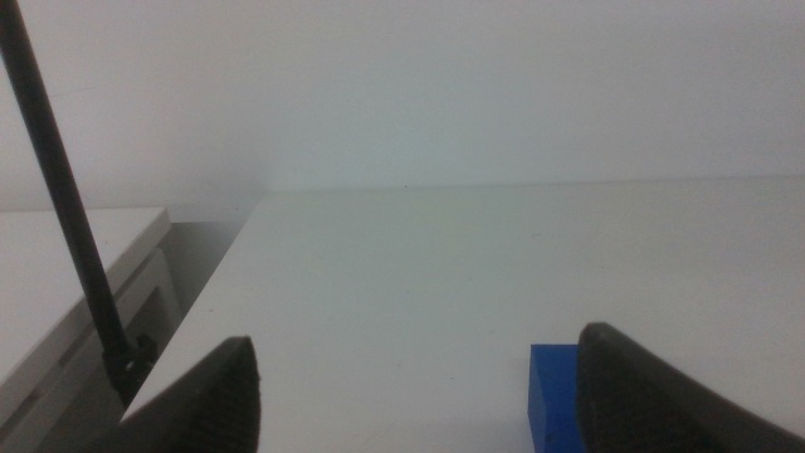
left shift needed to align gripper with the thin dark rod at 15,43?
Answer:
yes
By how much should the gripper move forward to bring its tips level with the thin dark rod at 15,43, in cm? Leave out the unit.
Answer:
28.9
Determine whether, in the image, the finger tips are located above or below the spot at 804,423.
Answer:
above
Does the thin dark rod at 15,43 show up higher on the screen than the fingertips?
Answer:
yes
